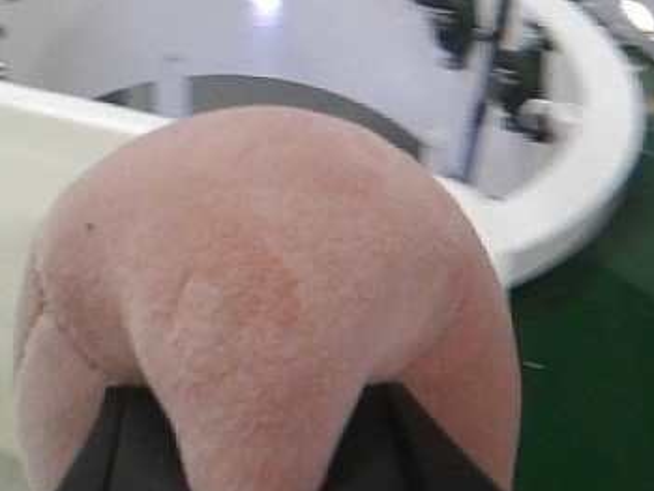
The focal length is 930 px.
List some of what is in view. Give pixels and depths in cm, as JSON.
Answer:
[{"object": "round white tub", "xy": [579, 163], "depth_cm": 66.0}, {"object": "reddish fruit", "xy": [272, 295], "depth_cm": 9.9}]

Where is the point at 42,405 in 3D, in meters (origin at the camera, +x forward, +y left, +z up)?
(0.119, 0.037, -0.021)

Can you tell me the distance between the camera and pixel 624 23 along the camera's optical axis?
89.6cm

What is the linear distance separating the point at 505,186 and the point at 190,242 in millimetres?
805

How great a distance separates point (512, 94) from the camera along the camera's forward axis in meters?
0.857

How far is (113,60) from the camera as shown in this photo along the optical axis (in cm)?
104.8

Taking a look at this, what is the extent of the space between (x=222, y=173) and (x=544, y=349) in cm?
49.5

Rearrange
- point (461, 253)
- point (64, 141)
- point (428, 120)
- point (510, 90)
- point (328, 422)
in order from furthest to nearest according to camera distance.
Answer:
point (428, 120) → point (510, 90) → point (64, 141) → point (461, 253) → point (328, 422)

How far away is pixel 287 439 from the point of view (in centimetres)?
9.4

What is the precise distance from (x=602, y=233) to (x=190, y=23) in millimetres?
595

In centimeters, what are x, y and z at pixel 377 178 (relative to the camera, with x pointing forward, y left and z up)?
(11.4, -0.6, 0.8)

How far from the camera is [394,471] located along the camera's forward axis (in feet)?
0.314

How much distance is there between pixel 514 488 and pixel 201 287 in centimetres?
43.2

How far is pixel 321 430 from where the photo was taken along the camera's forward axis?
96 millimetres

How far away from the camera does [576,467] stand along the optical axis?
1.690 ft

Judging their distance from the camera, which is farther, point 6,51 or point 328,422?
point 6,51

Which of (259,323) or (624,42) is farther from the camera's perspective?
(624,42)

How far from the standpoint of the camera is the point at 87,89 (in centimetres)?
101.9
